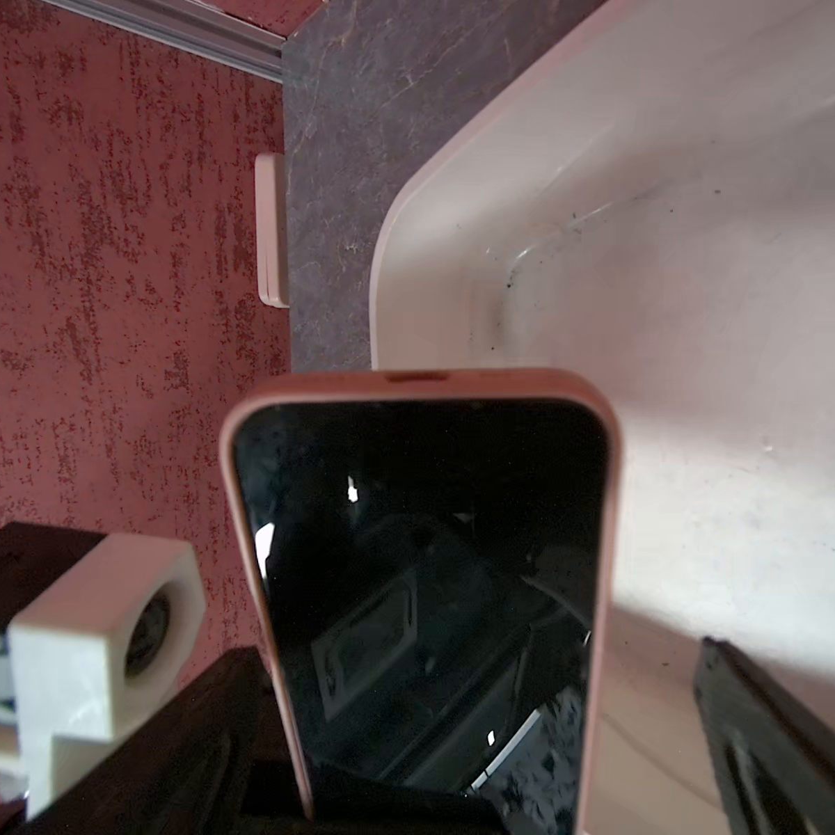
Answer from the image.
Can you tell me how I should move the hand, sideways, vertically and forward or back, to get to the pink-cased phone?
About 0.4 cm right, 5.7 cm up and 1.0 cm forward.
